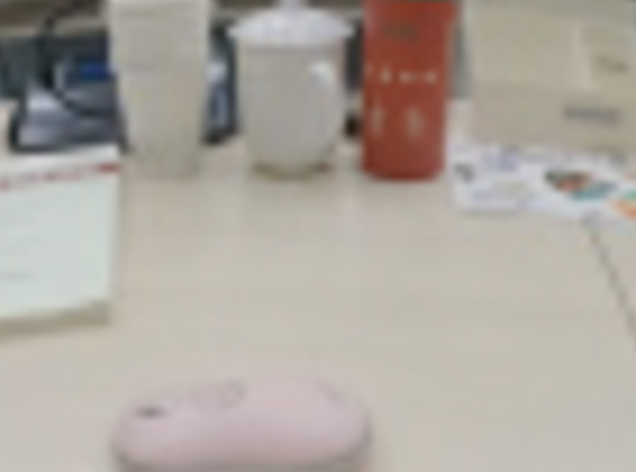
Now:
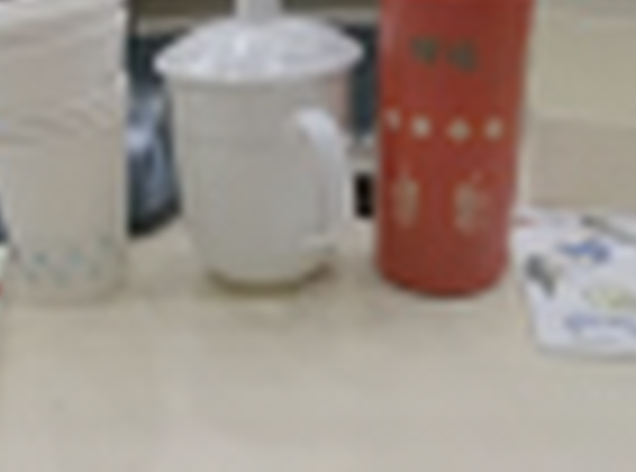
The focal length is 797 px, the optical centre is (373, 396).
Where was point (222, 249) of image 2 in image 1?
[265, 146]
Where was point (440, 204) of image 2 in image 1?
[397, 122]
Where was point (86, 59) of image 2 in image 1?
[188, 28]
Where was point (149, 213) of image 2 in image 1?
[218, 130]
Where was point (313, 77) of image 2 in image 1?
[323, 44]
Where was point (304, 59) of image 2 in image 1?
[318, 34]
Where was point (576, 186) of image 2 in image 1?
[502, 126]
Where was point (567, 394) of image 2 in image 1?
[466, 229]
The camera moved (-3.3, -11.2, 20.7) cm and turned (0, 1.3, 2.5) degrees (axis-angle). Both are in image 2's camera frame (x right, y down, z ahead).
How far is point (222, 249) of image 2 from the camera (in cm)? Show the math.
Same point in image 1: (265, 146)
Lens distortion: too large to triangulate
Depth ≈ 34.5 cm
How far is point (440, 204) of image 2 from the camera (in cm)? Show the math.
Same point in image 1: (397, 122)
Lens distortion: too large to triangulate
Depth ≈ 33.2 cm
